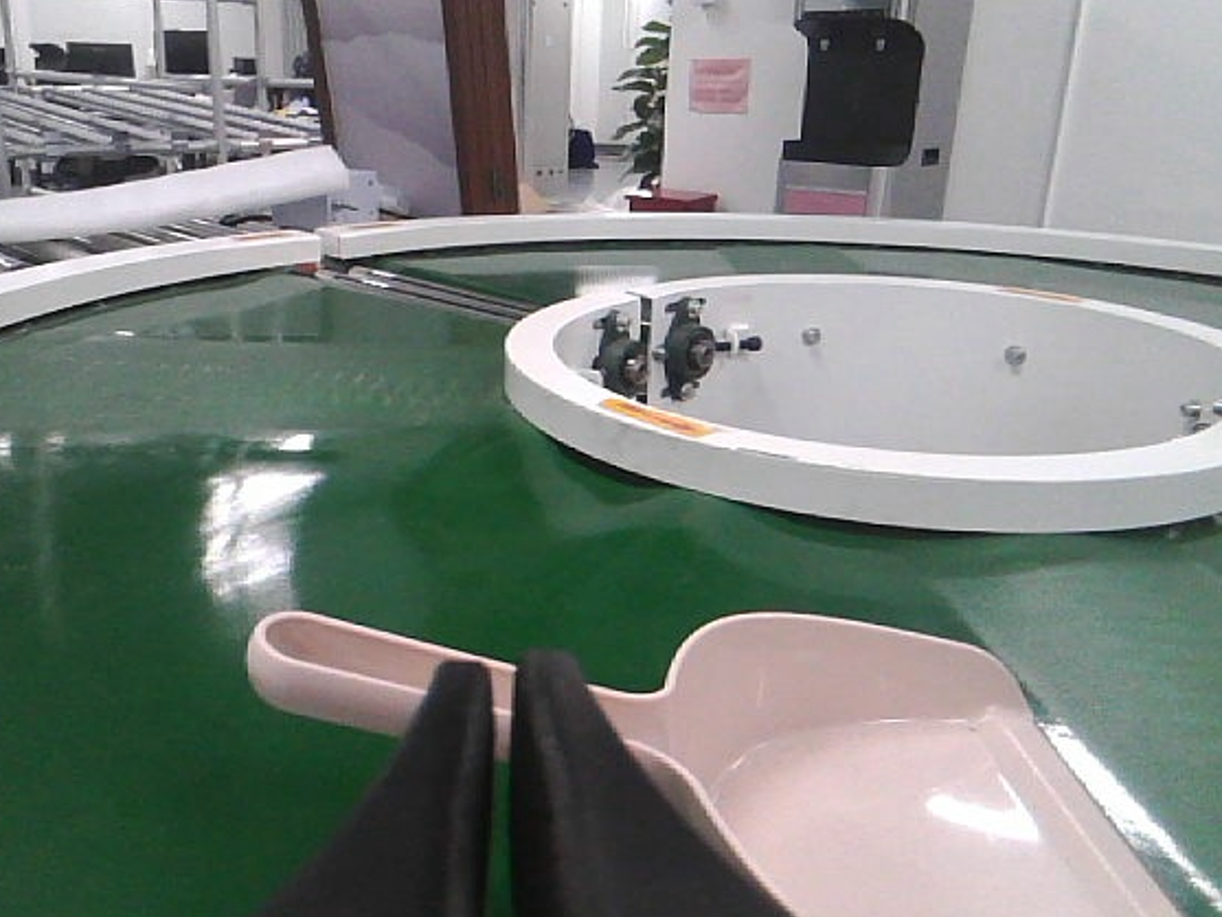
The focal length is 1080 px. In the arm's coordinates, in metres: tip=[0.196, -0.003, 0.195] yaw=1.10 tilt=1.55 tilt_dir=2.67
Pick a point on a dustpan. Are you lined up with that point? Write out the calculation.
Dustpan: at (880, 790)
Going straight down, the gripper lands at: (501, 725)
Offset right in the picture: about 0.136 m
Offset up in the picture: about 0.208 m, after correcting for the viewing angle (in raw pixels, the point is below the landing spot)
Picture right, in the arm's axes = (cos(yaw), sin(yaw)) = (cos(1.10), sin(1.10)) = (0.454, 0.891)
Picture up, in the arm's axes = (-sin(yaw), cos(yaw)) = (-0.891, 0.454)
Move = offset right * picture right + offset up * picture up = 0.136 * (0.454, 0.891) + 0.208 * (-0.891, 0.454) = (-0.124, 0.216) m
Goal = tip + move = (0.196, -0.003) + (-0.124, 0.216) = (0.072, 0.213) m
Distance to move = sqrt((-0.124)^2 + 0.216^2) = 0.249 m
Lined up (within 0.02 m)? 0.249 >= 0.02, so no
